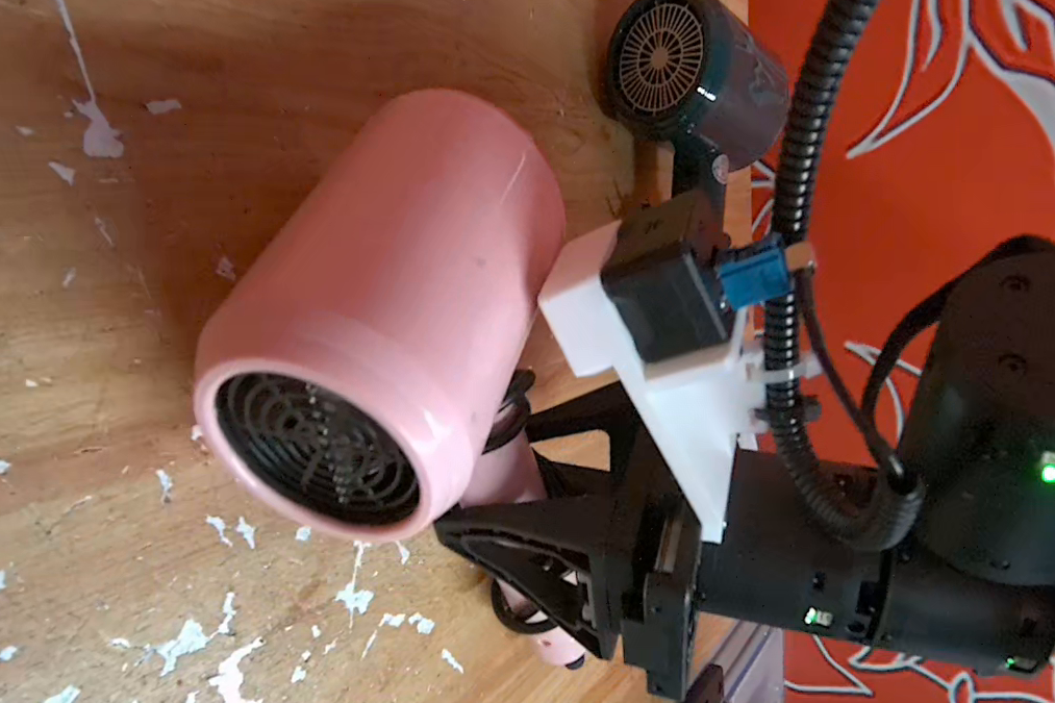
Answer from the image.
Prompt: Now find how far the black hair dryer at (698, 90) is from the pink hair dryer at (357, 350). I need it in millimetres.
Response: 261 millimetres

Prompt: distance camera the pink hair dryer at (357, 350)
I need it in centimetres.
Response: 14.0 centimetres

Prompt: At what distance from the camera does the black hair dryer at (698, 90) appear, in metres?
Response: 0.330 metres

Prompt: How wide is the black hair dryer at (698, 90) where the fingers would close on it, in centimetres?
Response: 9.6 centimetres

